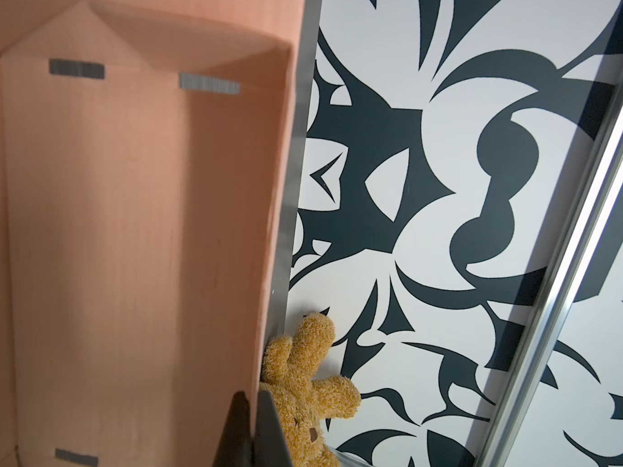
Which one is more in the foreground, the spot at 423,328 or the spot at 45,23? Return JSON. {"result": "spot at 45,23"}
Estimate depth: the spot at 52,220. Answer in cm. Return JSON. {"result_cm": 11.1}
Can you tell how far the spot at 171,223 is from the camera, in cm? Return JSON. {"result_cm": 11.6}
